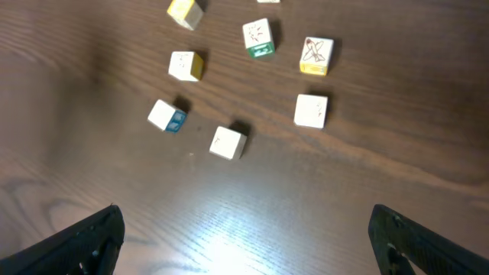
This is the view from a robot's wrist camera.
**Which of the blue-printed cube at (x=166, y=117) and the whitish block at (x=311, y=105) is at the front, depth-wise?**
The whitish block

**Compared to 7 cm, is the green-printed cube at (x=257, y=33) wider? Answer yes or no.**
No

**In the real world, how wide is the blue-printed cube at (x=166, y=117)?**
4.2 cm

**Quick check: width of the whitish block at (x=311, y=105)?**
3.0 cm

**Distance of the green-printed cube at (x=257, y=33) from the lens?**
28.7 cm

